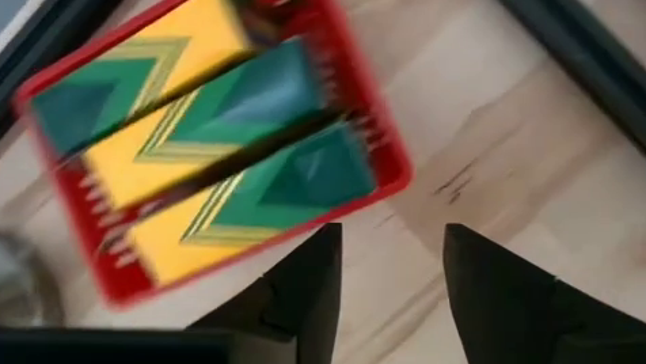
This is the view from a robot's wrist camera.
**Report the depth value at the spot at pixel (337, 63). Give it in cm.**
around 17.8 cm

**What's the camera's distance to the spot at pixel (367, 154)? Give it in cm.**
around 16.3 cm

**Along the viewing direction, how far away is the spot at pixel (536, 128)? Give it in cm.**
around 21.1 cm

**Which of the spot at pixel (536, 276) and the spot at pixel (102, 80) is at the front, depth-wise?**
the spot at pixel (536, 276)

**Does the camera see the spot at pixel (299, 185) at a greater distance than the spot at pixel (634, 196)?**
no

